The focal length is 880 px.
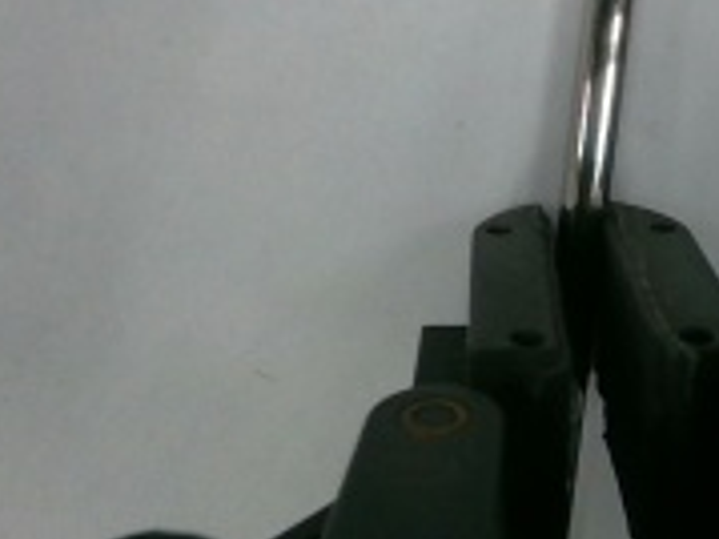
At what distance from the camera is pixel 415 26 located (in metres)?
0.101

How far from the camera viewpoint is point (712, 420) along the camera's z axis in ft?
0.227

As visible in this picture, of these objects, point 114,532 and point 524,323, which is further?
point 114,532

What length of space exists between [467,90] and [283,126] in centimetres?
2.3

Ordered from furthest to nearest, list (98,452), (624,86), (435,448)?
(98,452)
(624,86)
(435,448)

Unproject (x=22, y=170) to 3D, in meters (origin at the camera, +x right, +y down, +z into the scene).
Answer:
(-0.040, -0.012, 0.114)

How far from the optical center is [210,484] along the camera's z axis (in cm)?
12.4

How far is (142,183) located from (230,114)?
0.014m

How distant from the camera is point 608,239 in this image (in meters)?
0.092

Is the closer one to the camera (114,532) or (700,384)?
(700,384)

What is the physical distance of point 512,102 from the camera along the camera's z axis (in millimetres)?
102

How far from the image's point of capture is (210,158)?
0.110 metres

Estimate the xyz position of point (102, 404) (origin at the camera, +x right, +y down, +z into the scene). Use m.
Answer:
(-0.033, 0.017, 0.122)

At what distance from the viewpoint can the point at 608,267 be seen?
0.286 feet

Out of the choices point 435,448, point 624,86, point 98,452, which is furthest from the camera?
point 98,452

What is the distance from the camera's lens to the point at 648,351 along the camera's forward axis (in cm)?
7.2

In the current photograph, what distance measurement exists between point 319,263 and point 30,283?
0.037 metres

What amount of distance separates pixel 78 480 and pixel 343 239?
0.050m

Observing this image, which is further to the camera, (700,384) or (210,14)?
(210,14)

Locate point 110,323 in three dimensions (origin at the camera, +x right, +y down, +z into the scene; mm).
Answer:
(-31, 7, 119)

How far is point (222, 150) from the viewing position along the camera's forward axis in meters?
0.109

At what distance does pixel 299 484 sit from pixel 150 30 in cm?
6.2

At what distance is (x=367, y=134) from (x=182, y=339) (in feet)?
0.119
